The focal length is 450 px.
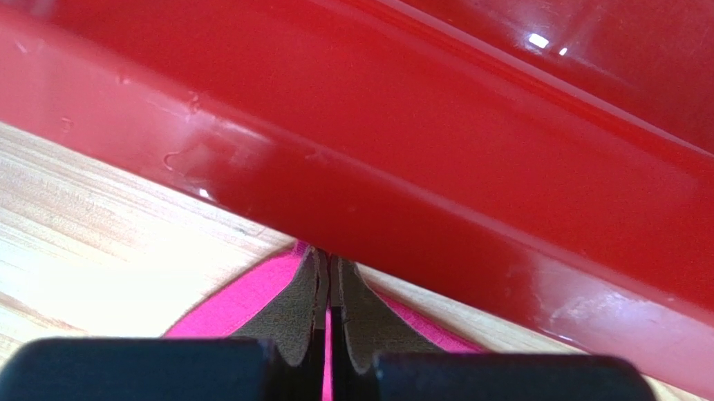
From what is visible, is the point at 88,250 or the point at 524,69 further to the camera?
the point at 88,250

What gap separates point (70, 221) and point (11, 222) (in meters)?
0.023

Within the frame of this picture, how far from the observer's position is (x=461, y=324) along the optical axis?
0.167m

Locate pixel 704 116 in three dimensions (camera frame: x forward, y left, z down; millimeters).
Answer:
(123, -92, -22)

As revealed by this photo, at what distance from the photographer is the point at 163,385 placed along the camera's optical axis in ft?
0.101

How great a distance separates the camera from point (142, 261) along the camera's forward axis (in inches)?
6.27

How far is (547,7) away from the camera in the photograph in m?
0.110

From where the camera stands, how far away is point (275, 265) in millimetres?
154

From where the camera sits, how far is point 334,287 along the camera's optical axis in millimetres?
106

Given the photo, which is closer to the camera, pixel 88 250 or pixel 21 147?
pixel 21 147

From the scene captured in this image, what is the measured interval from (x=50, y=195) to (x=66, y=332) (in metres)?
0.071

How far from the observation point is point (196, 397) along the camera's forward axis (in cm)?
3.0

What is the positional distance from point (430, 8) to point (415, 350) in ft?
0.268

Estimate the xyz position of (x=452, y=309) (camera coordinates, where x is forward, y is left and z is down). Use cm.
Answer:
(16.4, -3.4, 3.9)

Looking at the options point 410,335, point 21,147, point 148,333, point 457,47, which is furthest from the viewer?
point 148,333

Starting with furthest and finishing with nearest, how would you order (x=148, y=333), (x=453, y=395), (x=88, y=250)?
(x=148, y=333), (x=88, y=250), (x=453, y=395)

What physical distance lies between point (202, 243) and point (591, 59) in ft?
0.426

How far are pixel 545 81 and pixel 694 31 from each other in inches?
1.36

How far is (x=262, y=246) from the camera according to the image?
0.153 m

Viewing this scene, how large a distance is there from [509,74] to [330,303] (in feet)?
0.242

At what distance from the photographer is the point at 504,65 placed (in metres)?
0.118

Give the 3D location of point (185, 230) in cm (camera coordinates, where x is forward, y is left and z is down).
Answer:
(15.1, 5.9, 1.0)

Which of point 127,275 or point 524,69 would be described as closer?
point 524,69
